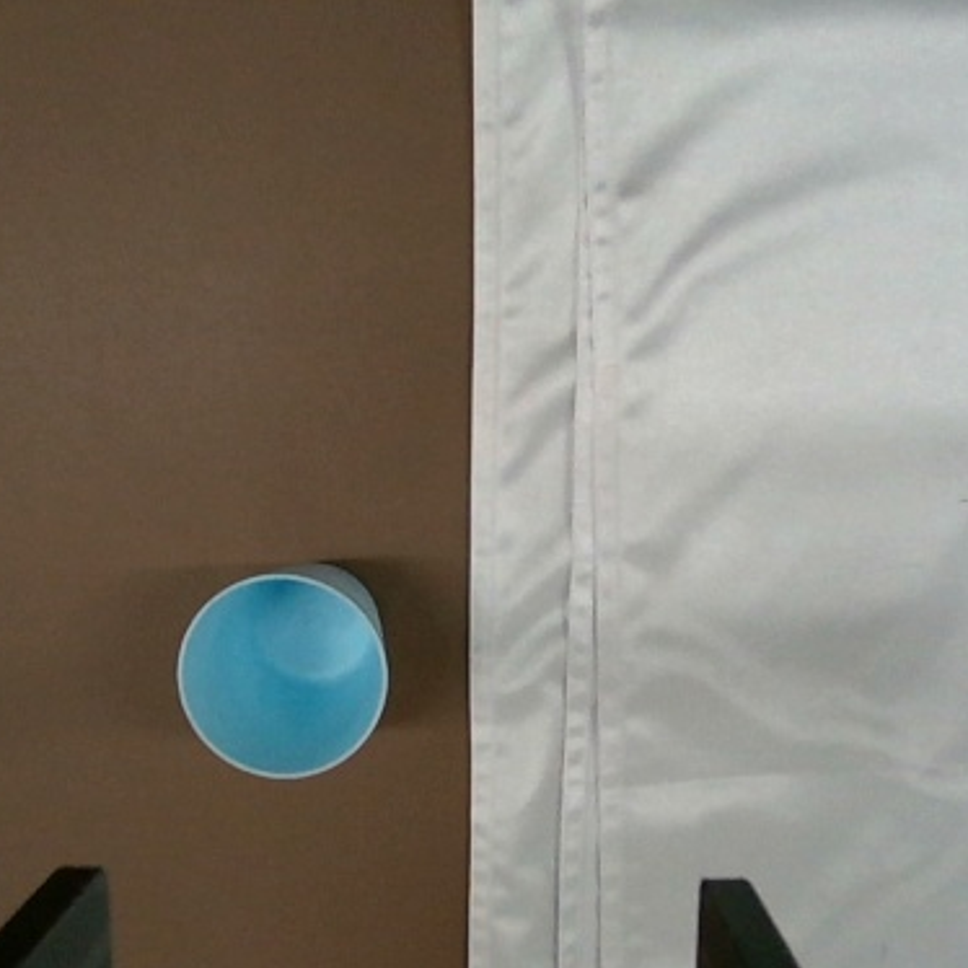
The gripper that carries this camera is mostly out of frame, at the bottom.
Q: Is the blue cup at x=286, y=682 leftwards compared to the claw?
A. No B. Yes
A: B
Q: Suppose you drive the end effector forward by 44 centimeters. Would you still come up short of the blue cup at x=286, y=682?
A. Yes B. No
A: B
